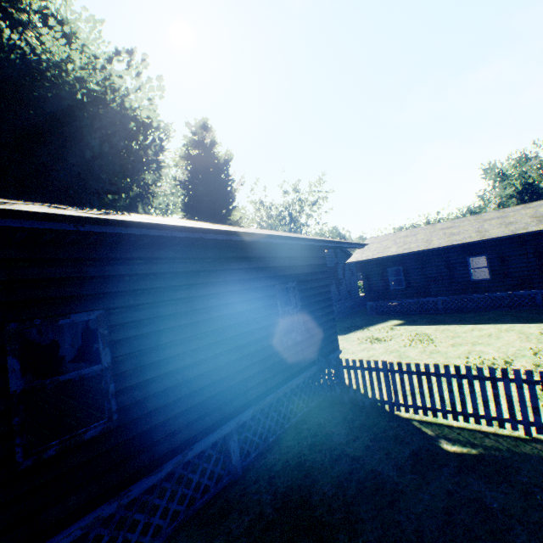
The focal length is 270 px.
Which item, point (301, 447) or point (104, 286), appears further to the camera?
point (301, 447)

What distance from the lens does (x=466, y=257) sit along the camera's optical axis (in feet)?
58.4

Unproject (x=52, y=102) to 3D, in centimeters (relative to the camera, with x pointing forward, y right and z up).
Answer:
(1220, -986, 761)

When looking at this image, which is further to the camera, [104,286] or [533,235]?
[533,235]

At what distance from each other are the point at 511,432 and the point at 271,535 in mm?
5033

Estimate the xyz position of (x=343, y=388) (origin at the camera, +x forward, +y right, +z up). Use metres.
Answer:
(7.48, 1.98, -3.21)

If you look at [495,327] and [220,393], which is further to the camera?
[495,327]

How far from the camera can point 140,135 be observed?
18.1m

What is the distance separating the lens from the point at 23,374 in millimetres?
10359

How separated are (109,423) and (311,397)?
6004 mm

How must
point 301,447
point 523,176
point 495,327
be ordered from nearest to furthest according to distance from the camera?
1. point 301,447
2. point 495,327
3. point 523,176

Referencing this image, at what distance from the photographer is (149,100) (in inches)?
575

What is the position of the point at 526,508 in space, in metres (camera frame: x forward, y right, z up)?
(3.77, 3.54, -3.29)

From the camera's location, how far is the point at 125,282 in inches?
161

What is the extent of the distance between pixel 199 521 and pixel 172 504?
0.52 meters

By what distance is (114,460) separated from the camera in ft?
12.0

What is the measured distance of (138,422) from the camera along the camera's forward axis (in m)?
3.97

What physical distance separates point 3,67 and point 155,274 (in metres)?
14.2

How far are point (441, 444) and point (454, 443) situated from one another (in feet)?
0.77

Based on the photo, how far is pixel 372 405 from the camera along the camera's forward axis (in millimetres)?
7238

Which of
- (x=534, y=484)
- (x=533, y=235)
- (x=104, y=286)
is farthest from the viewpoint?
(x=533, y=235)

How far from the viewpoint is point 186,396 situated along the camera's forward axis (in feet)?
15.1

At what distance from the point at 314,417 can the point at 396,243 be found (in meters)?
17.9
